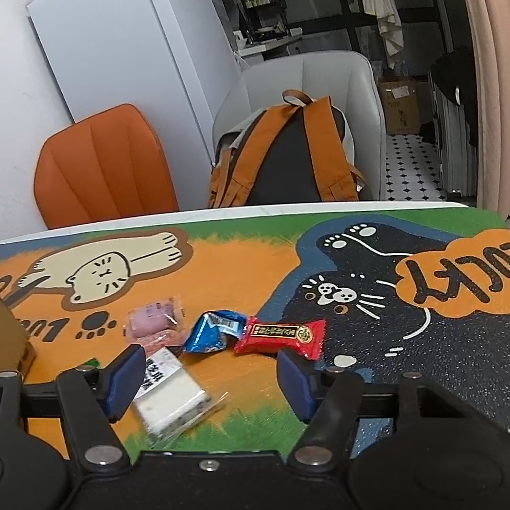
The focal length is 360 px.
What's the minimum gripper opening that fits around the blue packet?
4.2 centimetres.
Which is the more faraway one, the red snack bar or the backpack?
The backpack.
